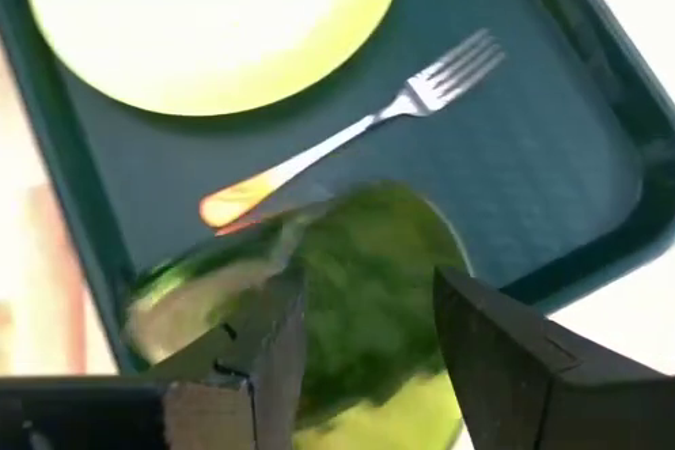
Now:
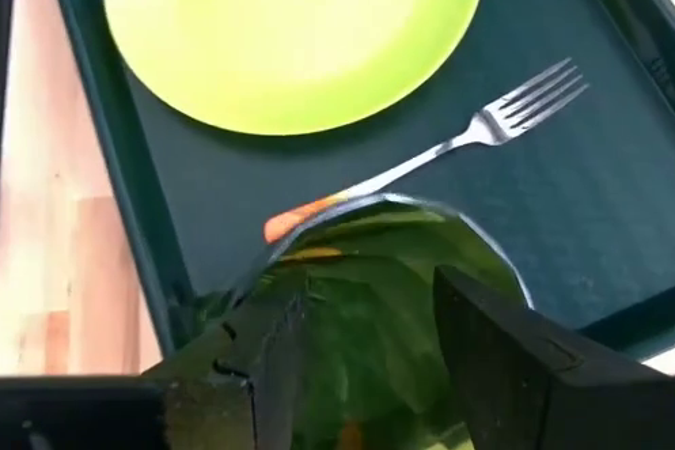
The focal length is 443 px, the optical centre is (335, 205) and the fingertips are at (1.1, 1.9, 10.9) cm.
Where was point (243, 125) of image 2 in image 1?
[177, 108]
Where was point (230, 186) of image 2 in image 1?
[166, 168]
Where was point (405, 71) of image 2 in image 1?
[334, 47]
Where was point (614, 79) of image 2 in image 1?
[534, 48]
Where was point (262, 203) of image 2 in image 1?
[198, 182]
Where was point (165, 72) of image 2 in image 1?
[97, 62]
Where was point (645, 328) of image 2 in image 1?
[561, 281]
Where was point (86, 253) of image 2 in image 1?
[26, 241]
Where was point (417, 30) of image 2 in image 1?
[343, 7]
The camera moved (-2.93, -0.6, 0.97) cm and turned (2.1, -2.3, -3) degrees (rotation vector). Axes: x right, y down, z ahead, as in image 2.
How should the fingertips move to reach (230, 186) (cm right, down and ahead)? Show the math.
Same point in image 1: (166, 168)
Lens distortion: small
Corrected for the turn = (166, 168) rotated by (-2.1, 2.3, 3) degrees = (188, 177)
Parallax in x = 188 − 230 = -42 px
Pixels from centre = 188 − 335 = -147 px
Depth = (focal length × move right − pixels from centre × move ahead) ÷ parallax = (443 × (-2.93) − (-147) × 0.97) ÷ (-42) = (-1297.99 − (-142.59)) ÷ (-42) = -1155.4 ÷ (-42) = 27.5 cm
Right of the camera = (x − centre x) × depth ÷ focal length = (230 − 335) × 27.5 ÷ 443 = -6.5 cm
Down from the camera = (y − centre y) × depth ÷ focal length = (186 − 205) × 27.5 ÷ 443 = -1.2 cm
Offset = (right, down, depth) − fingertips = (-6.5, -1.2, 27.5) − (1.1, 1.9, 10.9) = (-7.6, -3.1, 16.6) cm
If I closed now, would that point be between the fingertips? no
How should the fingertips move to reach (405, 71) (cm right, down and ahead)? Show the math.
Same point in image 1: (334, 47)
Lens distortion: small
Corrected for the turn = (334, 47) rotated by (-2.1, 2.3, 3) degrees = (359, 66)
Parallax in x = 359 − 405 = -46 px
Pixels from centre = 359 − 335 = 24 px
Depth = (focal length × move right − pixels from centre × move ahead) ÷ parallax = (443 × (-2.93) − 24 × 0.97) ÷ (-46) = (-1297.99 − 23.28) ÷ (-46) = -1321.27 ÷ (-46) = 28.7 cm
Right of the camera = (x − centre x) × depth ÷ focal length = (405 − 335) × 28.7 ÷ 443 = 4.5 cm
Down from the camera = (y − centre y) × depth ÷ focal length = (71 − 205) × 28.7 ÷ 443 = -8.7 cm
Offset = (right, down, depth) − fingertips = (4.5, -8.7, 28.7) − (1.1, 1.9, 10.9) = (3.4, -10.6, 17.8) cm
If I closed now, would that point be between the fingertips? no
